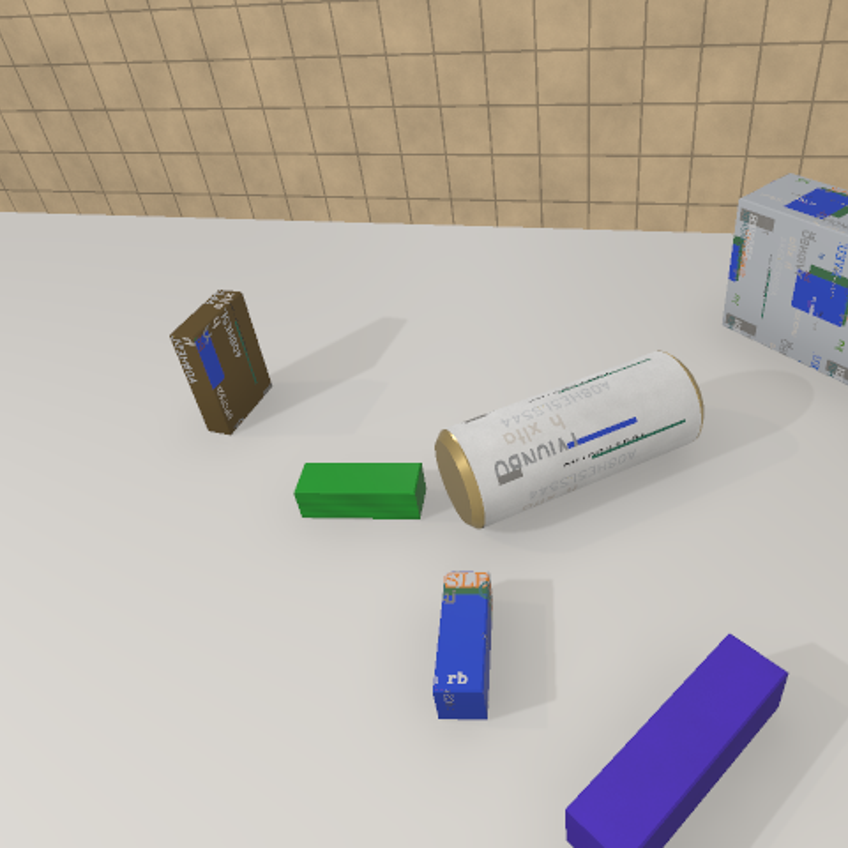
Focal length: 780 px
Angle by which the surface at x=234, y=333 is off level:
90°
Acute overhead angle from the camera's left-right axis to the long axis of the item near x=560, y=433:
22°
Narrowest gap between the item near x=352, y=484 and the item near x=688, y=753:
16 cm
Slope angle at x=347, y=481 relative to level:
0°
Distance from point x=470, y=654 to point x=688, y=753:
9 cm
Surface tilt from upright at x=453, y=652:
90°
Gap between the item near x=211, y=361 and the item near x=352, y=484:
8 cm
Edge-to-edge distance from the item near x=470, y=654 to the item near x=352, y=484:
5 cm
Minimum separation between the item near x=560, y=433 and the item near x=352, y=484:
1 cm
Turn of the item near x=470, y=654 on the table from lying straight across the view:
84°
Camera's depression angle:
40°
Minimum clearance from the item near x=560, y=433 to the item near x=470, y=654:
3 cm
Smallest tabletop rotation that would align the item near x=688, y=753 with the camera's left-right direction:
40°
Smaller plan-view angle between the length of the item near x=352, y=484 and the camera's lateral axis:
9°
